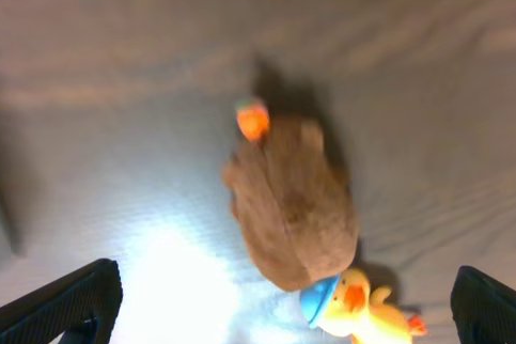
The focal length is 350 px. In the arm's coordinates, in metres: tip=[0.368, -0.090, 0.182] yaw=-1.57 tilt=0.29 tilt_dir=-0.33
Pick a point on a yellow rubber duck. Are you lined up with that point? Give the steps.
Yellow rubber duck: pixel (352, 313)
Spot straight below the gripper: (262, 189)
Gap right in the image ~ 0.069 m
Gap up in the image ~ -0.104 m
Image right, in the arm's axes = (cos(yaw), sin(yaw)) = (cos(-1.57), sin(-1.57)) = (0.001, -1.000)
Image up, in the arm's axes = (-sin(yaw), cos(yaw)) = (1.000, 0.001)
Move = gap right * image right + gap up * image up = 0.069 * (0.001, -1.000) + (-0.104) * (1.000, 0.001) = (-0.104, -0.069) m
Target = tip + move = (0.368, -0.090) + (-0.104, -0.069) = (0.264, -0.159) m
Length of the move = sqrt((-0.104)**2 + (-0.069)**2) = 0.125 m
Lined up (within 0.02 m)? 0.125 >= 0.02, so no
